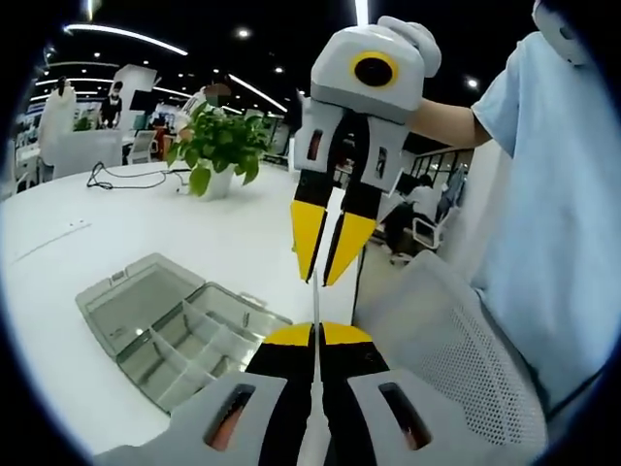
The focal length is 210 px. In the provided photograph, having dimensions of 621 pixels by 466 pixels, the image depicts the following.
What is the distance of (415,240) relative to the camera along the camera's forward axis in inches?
97.35

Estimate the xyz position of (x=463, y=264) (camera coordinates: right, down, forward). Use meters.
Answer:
(1.489, 0.328, 1.655)

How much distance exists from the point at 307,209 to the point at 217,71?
5448 mm

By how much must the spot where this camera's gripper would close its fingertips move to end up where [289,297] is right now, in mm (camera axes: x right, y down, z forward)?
(-45, 46, 198)

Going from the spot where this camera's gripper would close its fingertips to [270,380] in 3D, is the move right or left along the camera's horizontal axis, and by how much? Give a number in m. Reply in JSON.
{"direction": "left", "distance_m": 0.019}

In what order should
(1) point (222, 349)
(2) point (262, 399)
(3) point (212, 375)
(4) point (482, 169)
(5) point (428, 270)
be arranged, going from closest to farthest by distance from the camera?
(2) point (262, 399) < (3) point (212, 375) < (1) point (222, 349) < (5) point (428, 270) < (4) point (482, 169)

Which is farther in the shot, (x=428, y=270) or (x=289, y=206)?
(x=289, y=206)

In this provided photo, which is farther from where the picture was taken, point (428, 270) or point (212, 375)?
point (428, 270)

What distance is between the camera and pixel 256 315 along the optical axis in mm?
213

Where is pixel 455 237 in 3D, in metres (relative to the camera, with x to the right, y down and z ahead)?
(1.658, 0.064, 2.019)

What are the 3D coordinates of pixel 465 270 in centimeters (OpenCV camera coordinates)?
(146.0, 37.5, 158.4)

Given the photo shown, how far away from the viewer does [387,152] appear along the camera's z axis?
0.421 feet

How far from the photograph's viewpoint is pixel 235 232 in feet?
1.492

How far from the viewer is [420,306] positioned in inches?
8.99

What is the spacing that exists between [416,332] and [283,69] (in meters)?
4.849

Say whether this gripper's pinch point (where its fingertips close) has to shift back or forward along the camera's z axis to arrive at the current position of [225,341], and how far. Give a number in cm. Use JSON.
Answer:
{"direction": "forward", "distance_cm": 6.1}

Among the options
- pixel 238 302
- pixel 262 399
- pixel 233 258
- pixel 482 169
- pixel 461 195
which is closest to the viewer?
pixel 262 399

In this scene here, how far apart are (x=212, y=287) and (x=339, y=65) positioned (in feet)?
0.817

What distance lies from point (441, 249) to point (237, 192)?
242.6cm

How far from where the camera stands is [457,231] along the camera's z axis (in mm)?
2017

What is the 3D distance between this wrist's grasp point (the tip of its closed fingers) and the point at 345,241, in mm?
55

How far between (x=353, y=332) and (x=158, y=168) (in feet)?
3.594

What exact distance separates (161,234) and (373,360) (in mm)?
435

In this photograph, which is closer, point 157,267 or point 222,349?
point 222,349

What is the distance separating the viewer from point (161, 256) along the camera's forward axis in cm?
23.7

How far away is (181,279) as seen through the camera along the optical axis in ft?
0.738

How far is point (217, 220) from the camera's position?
1.570 feet
